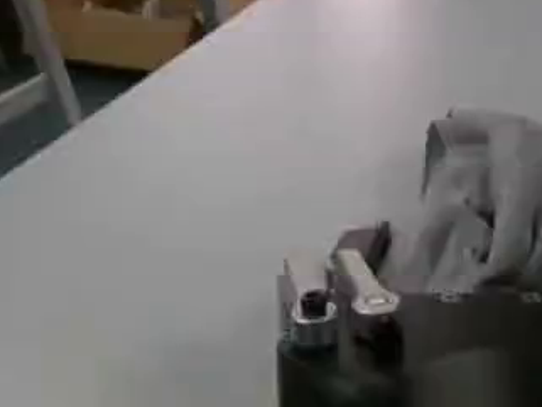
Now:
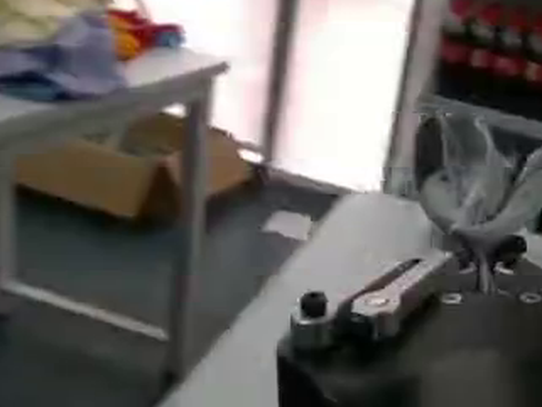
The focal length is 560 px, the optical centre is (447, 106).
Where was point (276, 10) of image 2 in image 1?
out of view
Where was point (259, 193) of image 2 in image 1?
hidden
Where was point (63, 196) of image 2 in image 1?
[115, 64]
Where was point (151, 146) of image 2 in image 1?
[184, 8]
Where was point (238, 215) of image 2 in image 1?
hidden
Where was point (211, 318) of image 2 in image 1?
hidden
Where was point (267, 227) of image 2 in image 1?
hidden
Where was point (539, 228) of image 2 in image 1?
out of view
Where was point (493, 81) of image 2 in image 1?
out of view
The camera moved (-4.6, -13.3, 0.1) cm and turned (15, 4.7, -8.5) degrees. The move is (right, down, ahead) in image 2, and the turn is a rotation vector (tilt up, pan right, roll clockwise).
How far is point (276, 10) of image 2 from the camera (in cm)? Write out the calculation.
Match in image 1: out of view, so can't triangulate
Depth: about 215.6 cm
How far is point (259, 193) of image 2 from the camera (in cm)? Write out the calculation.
Match in image 1: hidden, so can't triangulate
Depth: about 222.3 cm
